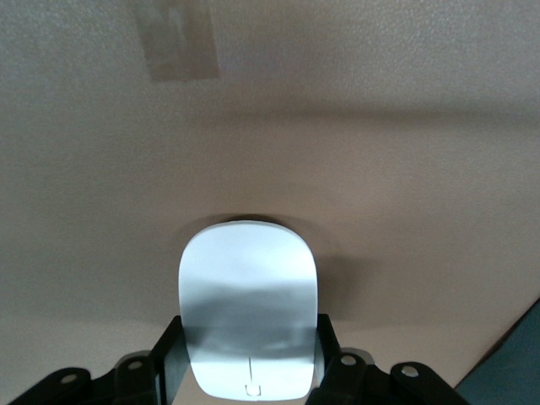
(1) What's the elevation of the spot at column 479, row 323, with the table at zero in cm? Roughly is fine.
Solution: Its height is 0 centimeters.
